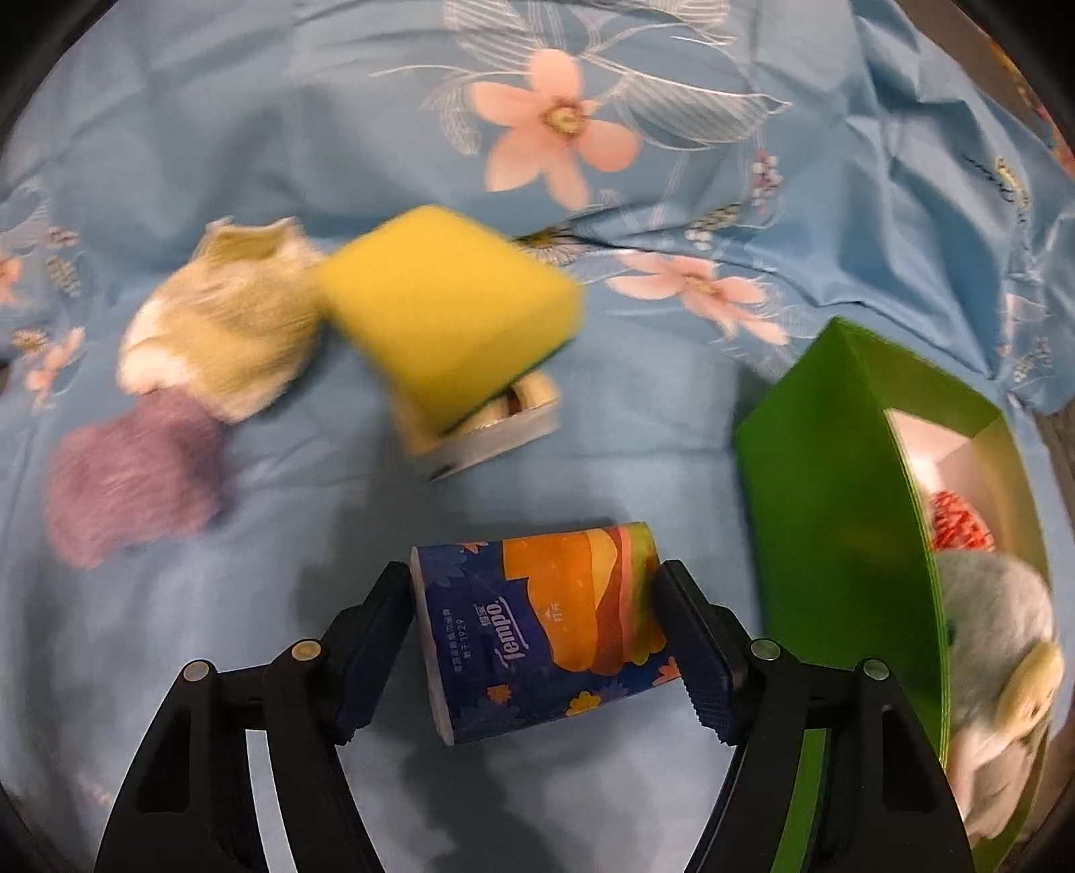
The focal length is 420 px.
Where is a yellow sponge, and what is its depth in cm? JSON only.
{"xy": [444, 316], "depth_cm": 11.6}
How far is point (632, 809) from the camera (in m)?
0.096
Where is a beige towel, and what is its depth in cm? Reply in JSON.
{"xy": [229, 336], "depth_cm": 11.0}
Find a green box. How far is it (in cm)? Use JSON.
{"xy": [834, 491], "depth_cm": 9.7}
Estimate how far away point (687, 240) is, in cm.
22.8
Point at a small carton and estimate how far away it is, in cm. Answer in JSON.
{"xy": [498, 430], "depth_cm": 13.8}
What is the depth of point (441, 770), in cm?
10.0
